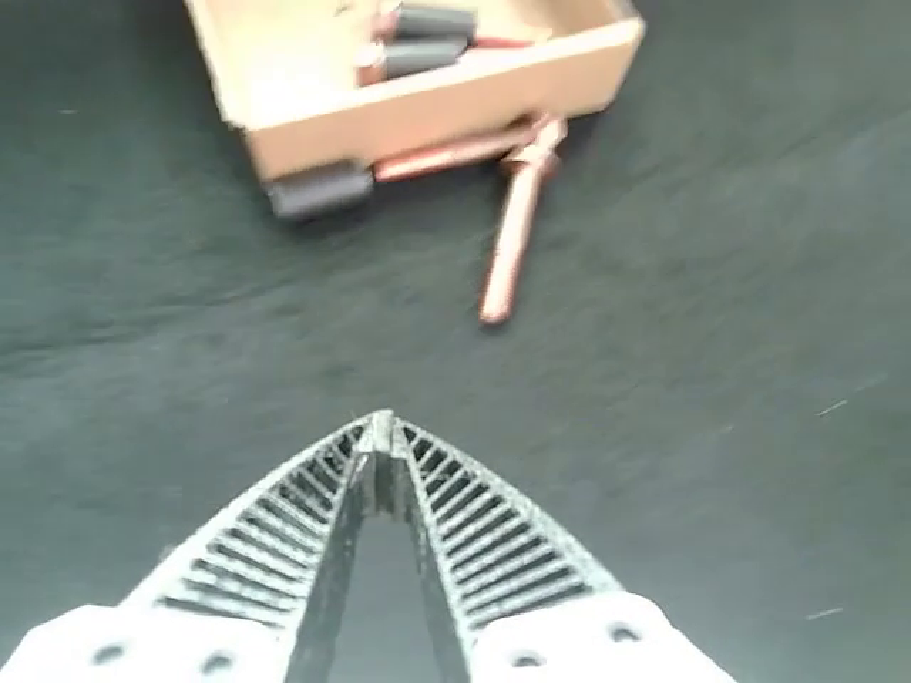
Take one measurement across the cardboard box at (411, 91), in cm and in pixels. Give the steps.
Actual span ≈ 14.5 cm
Edges: (214, 91), (615, 91)
Span in pixels = 615 - 214 = 401 px
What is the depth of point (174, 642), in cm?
7.1
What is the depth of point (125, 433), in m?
0.20
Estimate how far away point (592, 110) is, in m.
0.25
